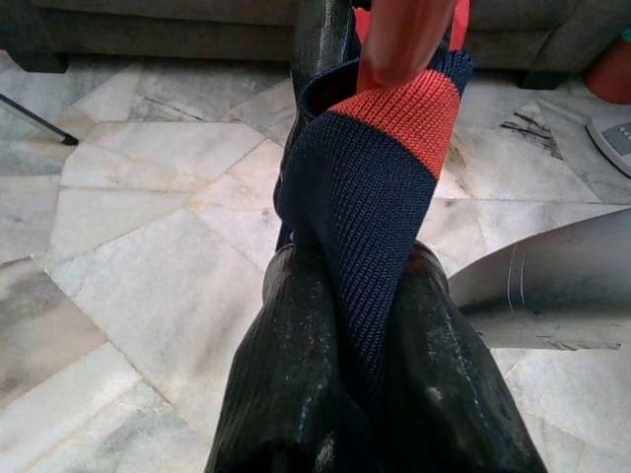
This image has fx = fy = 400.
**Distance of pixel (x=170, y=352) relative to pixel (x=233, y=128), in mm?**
645 mm or so.

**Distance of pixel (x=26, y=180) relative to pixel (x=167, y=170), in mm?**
349 mm or so.

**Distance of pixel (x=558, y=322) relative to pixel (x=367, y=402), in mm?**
324 mm or so.

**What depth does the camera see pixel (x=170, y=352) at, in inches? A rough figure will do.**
Looks like 32 in.

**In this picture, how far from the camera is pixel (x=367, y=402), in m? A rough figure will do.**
Approximately 0.06 m.

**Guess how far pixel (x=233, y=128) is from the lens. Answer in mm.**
Looks like 1143 mm.

